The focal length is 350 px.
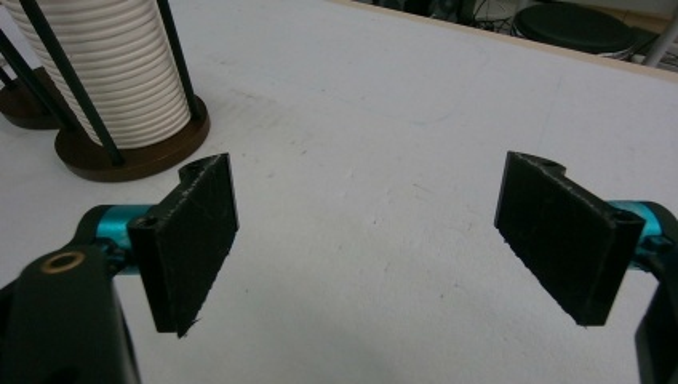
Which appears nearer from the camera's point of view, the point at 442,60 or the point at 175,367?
the point at 175,367

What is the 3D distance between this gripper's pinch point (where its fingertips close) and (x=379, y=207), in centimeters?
11.1

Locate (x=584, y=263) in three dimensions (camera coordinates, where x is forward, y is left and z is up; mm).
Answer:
(76, -54, -16)

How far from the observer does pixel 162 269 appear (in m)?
0.070

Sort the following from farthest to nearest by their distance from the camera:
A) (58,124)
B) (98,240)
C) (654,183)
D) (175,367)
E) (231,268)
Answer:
1. (58,124)
2. (654,183)
3. (231,268)
4. (175,367)
5. (98,240)

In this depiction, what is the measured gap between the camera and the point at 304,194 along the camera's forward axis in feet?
0.753

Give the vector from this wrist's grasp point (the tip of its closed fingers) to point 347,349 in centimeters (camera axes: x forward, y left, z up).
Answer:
(5.0, 0.5, -6.7)

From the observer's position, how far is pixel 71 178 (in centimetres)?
23.9

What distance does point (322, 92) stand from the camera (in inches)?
12.48

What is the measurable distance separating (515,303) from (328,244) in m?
0.103

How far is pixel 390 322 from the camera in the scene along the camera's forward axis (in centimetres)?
17.1

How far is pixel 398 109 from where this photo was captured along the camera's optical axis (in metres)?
0.298

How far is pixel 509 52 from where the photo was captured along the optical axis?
375mm

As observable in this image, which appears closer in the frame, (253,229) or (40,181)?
(253,229)

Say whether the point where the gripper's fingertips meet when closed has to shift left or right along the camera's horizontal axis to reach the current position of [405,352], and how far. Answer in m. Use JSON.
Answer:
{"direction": "right", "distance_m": 0.022}

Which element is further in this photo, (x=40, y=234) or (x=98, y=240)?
(x=40, y=234)

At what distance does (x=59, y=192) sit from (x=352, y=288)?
20.5 centimetres

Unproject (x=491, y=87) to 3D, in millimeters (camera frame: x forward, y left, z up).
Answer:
(325, -143, 98)

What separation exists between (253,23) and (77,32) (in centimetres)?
28.1

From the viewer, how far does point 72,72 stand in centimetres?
18.4

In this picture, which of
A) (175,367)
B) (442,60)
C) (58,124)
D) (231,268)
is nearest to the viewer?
(175,367)

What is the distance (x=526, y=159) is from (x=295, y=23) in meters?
0.401

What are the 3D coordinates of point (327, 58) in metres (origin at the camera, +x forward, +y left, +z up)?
(0.363, 0.012, 0.139)

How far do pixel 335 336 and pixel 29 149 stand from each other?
271mm

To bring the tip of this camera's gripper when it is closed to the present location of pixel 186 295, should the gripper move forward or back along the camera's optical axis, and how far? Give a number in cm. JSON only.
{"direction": "back", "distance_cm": 3.5}

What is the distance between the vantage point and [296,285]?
184mm

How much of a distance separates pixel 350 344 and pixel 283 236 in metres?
0.074
